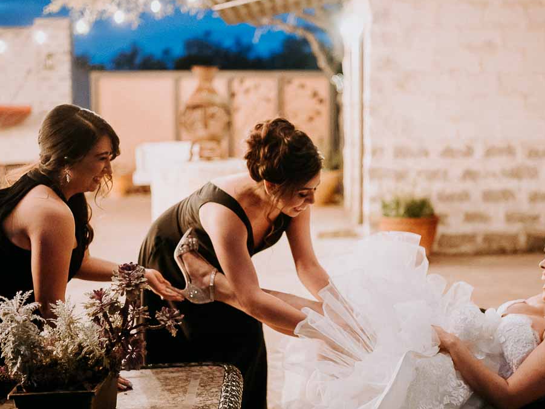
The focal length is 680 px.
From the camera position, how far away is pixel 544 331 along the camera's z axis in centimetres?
207

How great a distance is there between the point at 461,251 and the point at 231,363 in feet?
15.0

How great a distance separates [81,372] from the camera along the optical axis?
155 centimetres

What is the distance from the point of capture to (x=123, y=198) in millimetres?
12820

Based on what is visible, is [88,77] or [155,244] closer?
[155,244]

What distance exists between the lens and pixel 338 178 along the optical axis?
11.8 metres

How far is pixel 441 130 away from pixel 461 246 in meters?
1.16

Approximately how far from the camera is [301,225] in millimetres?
2589

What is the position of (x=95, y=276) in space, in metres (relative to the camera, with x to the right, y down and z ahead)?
(-0.61, 0.25, 2.43)

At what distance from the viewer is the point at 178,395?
1.93 meters

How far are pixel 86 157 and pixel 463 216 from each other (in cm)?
499

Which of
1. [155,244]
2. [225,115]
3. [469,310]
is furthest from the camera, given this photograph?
[225,115]

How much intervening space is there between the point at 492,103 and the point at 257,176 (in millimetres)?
4713

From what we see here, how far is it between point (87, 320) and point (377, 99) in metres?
5.22

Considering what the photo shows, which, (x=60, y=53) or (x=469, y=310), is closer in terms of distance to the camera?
(x=469, y=310)

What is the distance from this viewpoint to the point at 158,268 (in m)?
2.53

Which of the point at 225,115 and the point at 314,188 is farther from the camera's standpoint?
the point at 225,115

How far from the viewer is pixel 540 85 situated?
6.32m

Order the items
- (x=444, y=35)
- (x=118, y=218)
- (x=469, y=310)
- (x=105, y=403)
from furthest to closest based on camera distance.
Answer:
(x=118, y=218)
(x=444, y=35)
(x=469, y=310)
(x=105, y=403)

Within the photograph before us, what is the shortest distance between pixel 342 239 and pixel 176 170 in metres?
1.96

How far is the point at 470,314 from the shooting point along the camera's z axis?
2045 mm

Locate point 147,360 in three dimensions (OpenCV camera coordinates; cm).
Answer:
(-45, 57, 253)

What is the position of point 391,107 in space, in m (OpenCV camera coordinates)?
(1.13, -0.93, 6.45)
